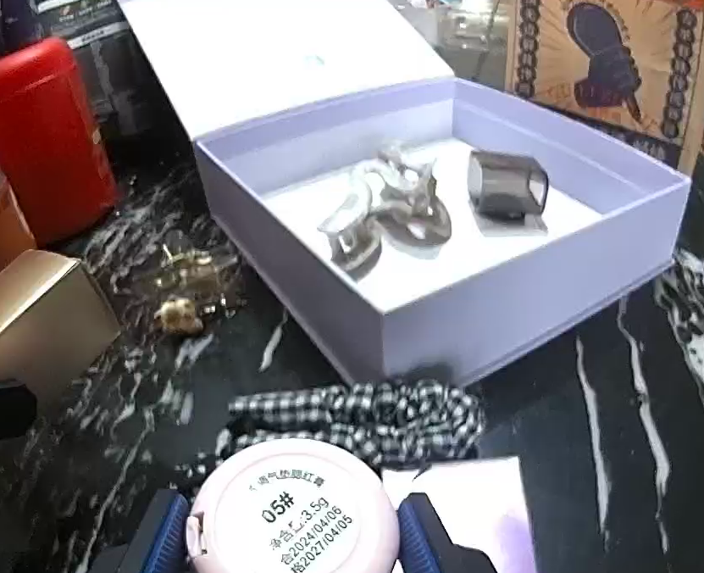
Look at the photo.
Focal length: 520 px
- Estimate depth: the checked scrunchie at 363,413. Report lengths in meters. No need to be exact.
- 0.18 m or so.
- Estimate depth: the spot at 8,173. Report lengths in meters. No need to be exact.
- 0.31 m or so.
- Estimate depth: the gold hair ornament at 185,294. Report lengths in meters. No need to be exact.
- 0.25 m or so.
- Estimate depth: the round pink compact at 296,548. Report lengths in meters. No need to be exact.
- 0.10 m or so.
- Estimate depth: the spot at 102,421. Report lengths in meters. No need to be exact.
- 0.22 m or so.
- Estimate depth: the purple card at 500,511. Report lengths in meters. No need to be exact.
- 0.15 m or so.
